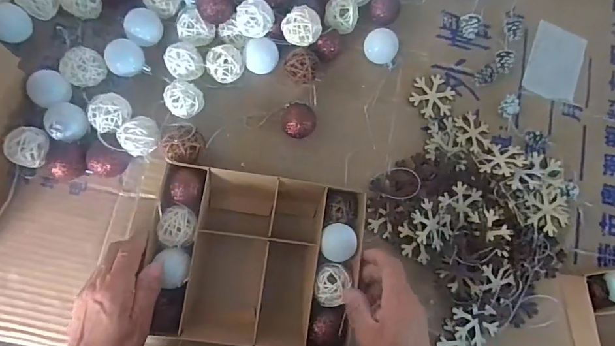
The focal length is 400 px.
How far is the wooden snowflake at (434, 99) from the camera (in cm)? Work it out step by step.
Opposite edges: (408, 98), (454, 98)
Real span ~ 5.5 cm
Span in pixels = 454 - 408 = 46 px
Distance = focal length * real span / span in pixels = 400 * 5.5 / 46 = 47.8 cm
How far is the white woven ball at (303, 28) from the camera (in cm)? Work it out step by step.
Opposite edges: (301, 5), (301, 46)
Real span ~ 4.4 cm
Span in pixels = 46 - 5 = 41 px
Distance = focal length * real span / span in pixels = 400 * 4.4 / 41 = 42.9 cm
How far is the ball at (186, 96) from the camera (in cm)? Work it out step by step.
Opposite edges: (163, 99), (204, 99)
Real span ~ 4.3 cm
Span in pixels = 204 - 163 = 41 px
Distance = focal length * real span / span in pixels = 400 * 4.3 / 41 = 42.0 cm
